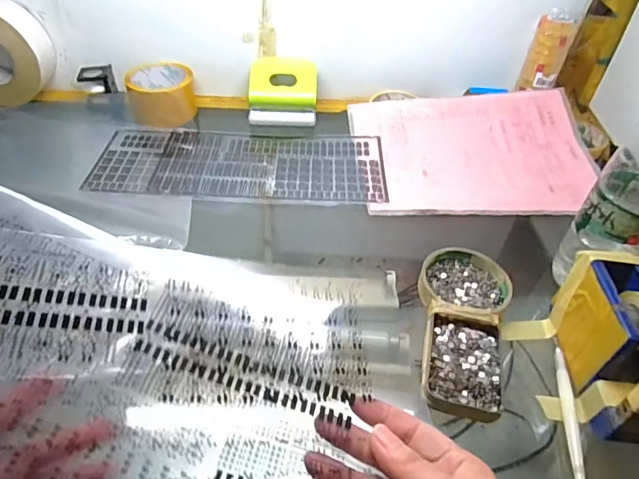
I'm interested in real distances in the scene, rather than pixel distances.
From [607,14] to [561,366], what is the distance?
56.5 cm

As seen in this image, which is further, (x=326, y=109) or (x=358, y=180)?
(x=326, y=109)

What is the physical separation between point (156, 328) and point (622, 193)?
17.09 inches

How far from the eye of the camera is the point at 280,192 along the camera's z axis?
1.843 feet

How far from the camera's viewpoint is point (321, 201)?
1.823 feet

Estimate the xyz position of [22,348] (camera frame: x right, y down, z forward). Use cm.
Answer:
(-15.8, 5.8, 23.9)

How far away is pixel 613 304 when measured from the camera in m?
0.356

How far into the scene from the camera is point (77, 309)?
26.0 cm

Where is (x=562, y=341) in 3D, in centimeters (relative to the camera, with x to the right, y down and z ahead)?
(21.5, 9.0, 41.6)

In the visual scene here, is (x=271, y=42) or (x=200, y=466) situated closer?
(x=200, y=466)

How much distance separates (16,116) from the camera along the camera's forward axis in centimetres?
65.7

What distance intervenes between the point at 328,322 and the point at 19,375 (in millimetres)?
182

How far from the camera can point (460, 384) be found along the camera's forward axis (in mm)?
376

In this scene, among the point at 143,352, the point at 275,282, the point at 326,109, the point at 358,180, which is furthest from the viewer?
the point at 326,109

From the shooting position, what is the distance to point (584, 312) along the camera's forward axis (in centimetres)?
38.8

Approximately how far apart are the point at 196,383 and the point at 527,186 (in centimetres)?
50.3

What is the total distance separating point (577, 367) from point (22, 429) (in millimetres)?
400

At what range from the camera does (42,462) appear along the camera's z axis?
0.717 feet

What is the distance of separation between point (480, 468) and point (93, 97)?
72.0cm

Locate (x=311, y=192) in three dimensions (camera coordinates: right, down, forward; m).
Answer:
(-0.011, -0.057, 0.563)

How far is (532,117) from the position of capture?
66.9 cm

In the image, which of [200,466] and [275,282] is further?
[275,282]

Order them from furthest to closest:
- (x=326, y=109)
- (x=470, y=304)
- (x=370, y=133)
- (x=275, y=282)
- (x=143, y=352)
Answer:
(x=326, y=109) → (x=370, y=133) → (x=470, y=304) → (x=275, y=282) → (x=143, y=352)
